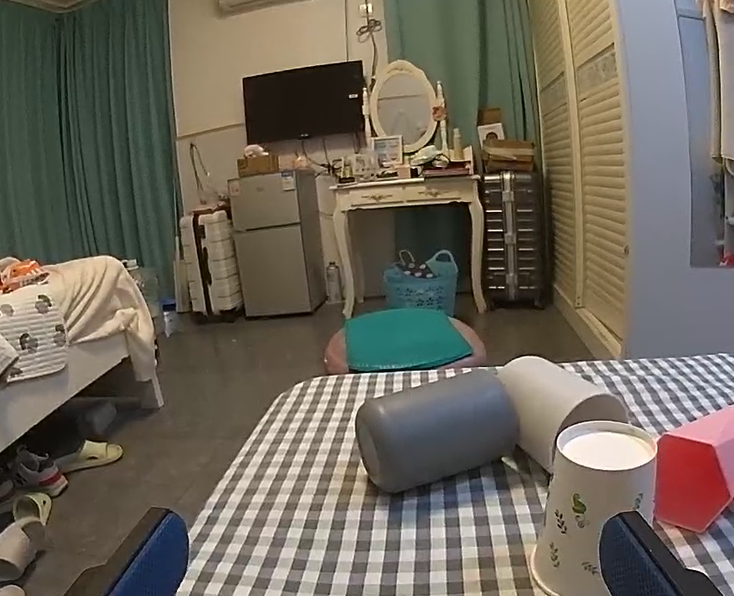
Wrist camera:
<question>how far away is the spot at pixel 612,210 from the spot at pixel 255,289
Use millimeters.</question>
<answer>1973 mm</answer>
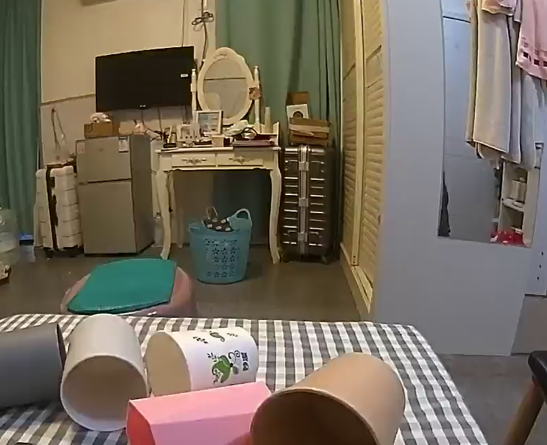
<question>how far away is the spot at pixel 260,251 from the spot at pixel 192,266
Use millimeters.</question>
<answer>549 mm</answer>
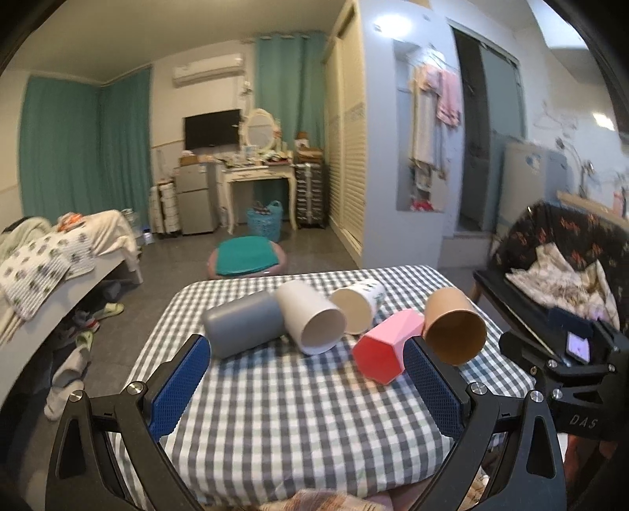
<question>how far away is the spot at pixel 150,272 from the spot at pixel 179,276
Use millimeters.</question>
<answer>341 mm</answer>
